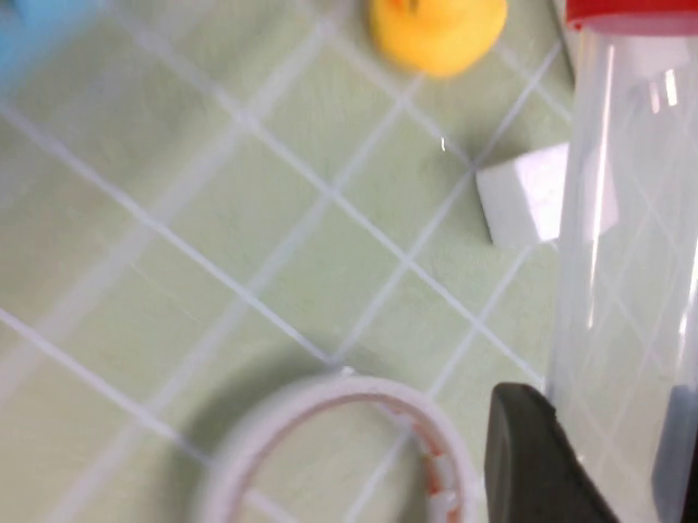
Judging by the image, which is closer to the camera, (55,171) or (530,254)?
(55,171)

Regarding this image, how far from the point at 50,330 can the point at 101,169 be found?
0.165ft

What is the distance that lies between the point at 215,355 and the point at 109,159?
0.068 meters

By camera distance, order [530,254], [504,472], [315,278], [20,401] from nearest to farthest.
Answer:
[504,472] < [20,401] < [315,278] < [530,254]

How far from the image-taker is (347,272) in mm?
231

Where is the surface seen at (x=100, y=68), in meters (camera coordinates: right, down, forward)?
(-0.077, -0.062, 0.207)

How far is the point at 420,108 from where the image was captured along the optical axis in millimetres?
250

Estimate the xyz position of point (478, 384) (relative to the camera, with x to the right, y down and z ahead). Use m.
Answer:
(0.048, 0.044, 0.250)

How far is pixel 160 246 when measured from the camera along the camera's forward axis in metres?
0.205

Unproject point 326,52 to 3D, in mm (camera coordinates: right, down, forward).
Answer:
(-9, -76, 235)

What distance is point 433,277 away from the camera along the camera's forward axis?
0.807 feet

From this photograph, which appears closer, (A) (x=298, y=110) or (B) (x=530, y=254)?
(A) (x=298, y=110)

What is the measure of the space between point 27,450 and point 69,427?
1.2 cm

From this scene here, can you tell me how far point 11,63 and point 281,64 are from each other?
83 mm

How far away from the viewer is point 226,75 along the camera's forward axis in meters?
0.222

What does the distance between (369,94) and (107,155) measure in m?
0.093

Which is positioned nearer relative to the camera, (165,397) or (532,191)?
(165,397)

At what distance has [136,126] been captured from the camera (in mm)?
208

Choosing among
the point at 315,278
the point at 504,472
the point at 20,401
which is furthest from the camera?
the point at 315,278

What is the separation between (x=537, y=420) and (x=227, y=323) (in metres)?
0.131

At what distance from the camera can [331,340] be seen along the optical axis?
225 mm

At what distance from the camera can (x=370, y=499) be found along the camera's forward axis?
227 mm

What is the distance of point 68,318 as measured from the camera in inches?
7.54
